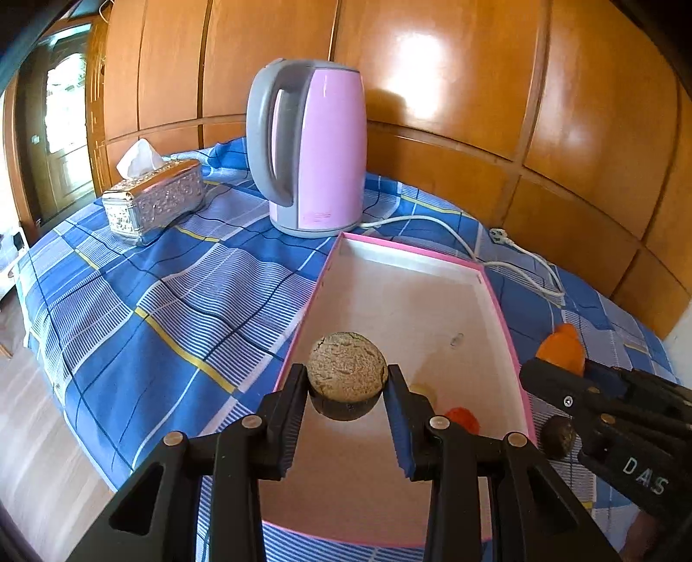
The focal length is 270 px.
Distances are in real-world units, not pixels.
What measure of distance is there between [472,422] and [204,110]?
817 mm

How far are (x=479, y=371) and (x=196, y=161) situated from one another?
523 mm

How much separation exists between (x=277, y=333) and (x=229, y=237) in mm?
194

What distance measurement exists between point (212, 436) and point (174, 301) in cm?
22.0

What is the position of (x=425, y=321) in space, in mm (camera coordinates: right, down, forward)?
(82, 21, 257)

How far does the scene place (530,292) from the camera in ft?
1.059

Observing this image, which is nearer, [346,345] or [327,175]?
[346,345]

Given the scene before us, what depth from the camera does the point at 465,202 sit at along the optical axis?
1.488 feet

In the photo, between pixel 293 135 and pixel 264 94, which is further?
pixel 293 135

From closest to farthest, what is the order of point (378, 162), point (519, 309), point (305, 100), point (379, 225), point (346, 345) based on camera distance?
point (346, 345) < point (305, 100) < point (519, 309) < point (379, 225) < point (378, 162)

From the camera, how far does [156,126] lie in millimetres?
555

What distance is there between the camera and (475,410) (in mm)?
187

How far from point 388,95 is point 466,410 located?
1.660ft

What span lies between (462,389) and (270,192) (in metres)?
0.284

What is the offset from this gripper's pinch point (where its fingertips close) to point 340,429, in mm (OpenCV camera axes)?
(-2, 52, 36)

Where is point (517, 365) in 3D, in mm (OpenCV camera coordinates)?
(153, 57, 193)

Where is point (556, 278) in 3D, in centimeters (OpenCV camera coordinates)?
(39.3, -4.2, 37.4)

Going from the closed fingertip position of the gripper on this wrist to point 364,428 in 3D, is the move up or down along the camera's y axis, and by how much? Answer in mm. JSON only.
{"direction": "down", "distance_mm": 53}

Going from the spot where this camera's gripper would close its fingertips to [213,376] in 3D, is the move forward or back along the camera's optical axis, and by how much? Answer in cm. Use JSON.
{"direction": "forward", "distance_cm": 4.9}

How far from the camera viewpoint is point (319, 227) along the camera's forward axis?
0.344 m

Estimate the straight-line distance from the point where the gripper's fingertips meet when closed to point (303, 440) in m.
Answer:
0.068

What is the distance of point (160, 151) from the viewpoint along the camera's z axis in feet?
1.985

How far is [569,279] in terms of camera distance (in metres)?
0.390

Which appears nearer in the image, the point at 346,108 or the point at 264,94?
the point at 264,94

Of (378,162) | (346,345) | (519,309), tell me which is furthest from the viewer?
(378,162)

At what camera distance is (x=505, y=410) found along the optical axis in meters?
0.183

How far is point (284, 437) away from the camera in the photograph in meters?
0.073
